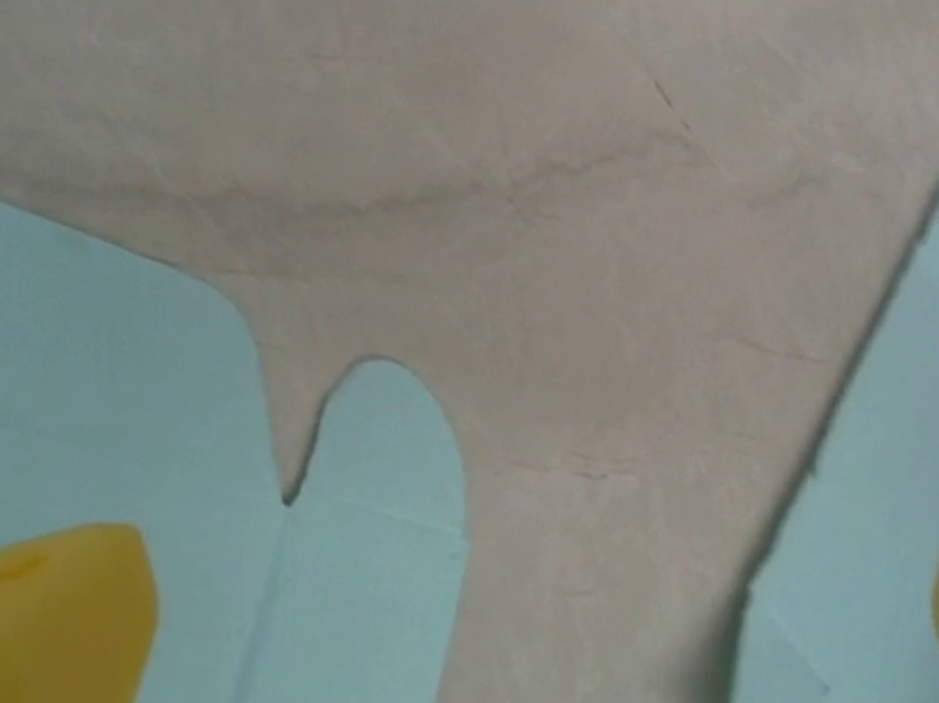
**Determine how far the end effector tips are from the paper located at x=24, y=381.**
about 11.8 cm

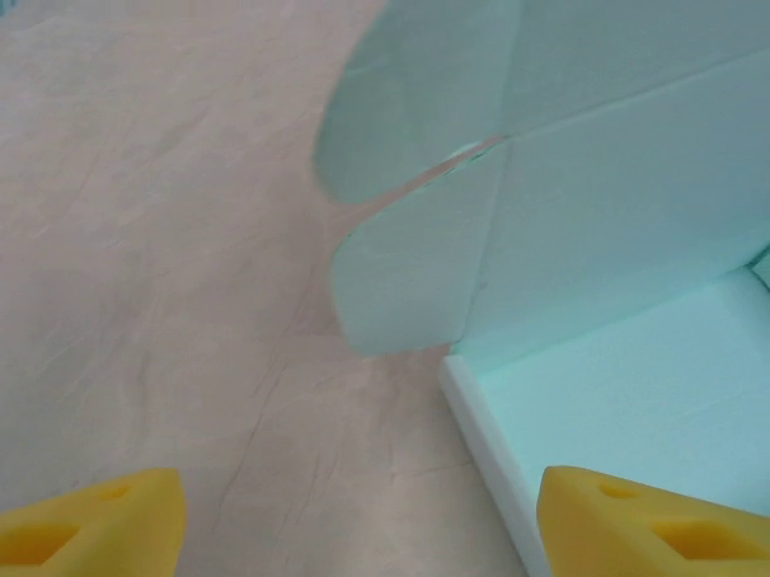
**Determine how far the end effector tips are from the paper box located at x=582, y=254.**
about 9.9 cm

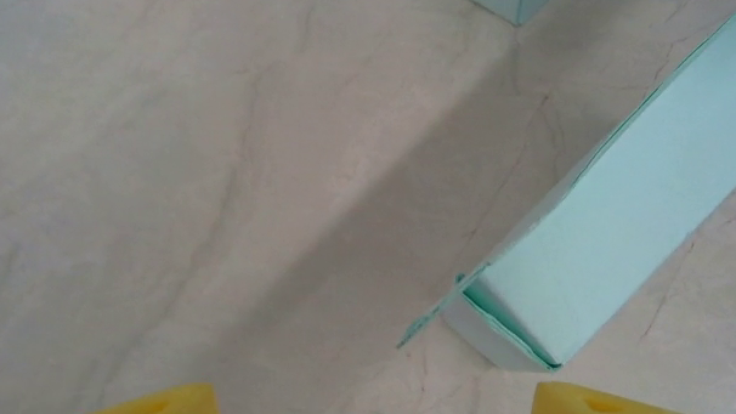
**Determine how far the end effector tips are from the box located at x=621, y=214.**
about 10.8 cm

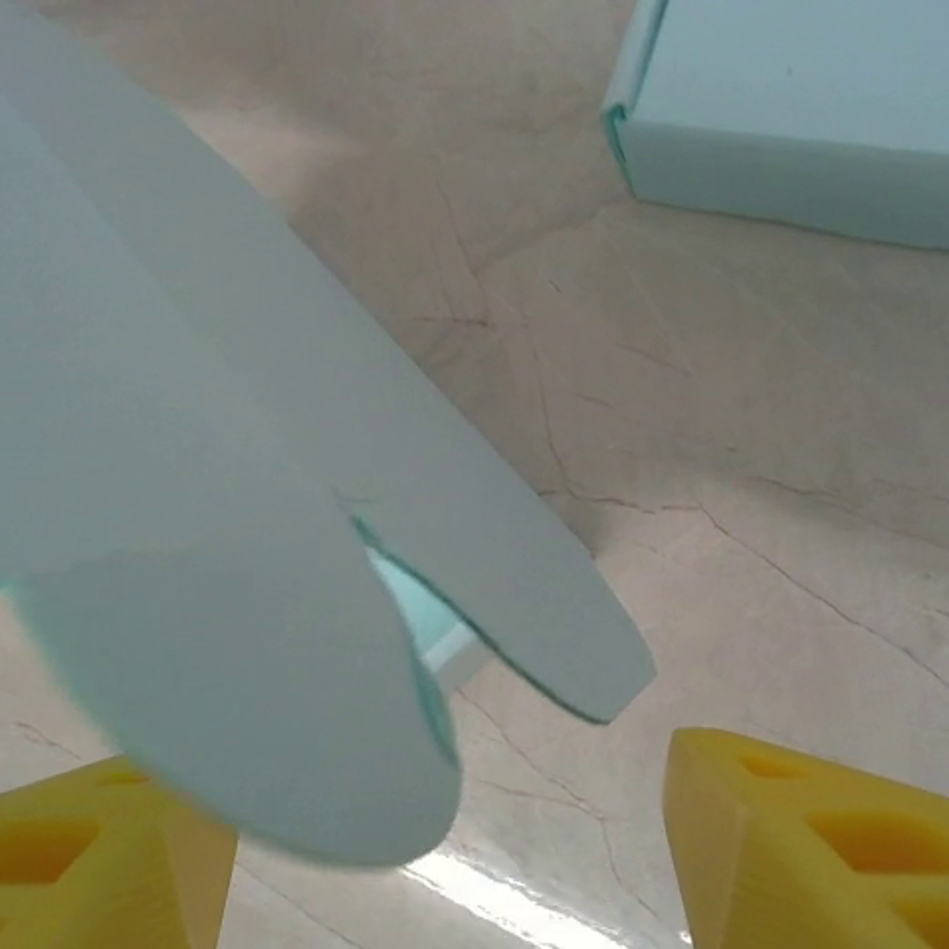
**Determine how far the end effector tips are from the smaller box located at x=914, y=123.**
about 16.0 cm

